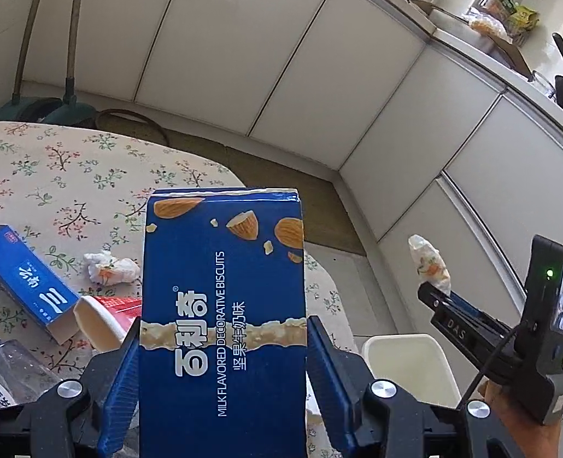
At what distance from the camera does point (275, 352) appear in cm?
approximately 9.9 centimeters

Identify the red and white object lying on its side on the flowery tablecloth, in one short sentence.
It is a paper cup.

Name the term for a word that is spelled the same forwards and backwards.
A palindrome

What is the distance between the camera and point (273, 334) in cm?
approximately 10.1 centimeters

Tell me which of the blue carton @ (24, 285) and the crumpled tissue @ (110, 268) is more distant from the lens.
the crumpled tissue

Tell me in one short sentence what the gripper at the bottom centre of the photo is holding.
It is holding a dark blue box of milk flavored decorative biscuits.

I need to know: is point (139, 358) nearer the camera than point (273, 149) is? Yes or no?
yes

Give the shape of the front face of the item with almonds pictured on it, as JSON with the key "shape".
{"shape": "rectangle"}

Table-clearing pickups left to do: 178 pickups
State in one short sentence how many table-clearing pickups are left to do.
There are 178 pickups left to do.

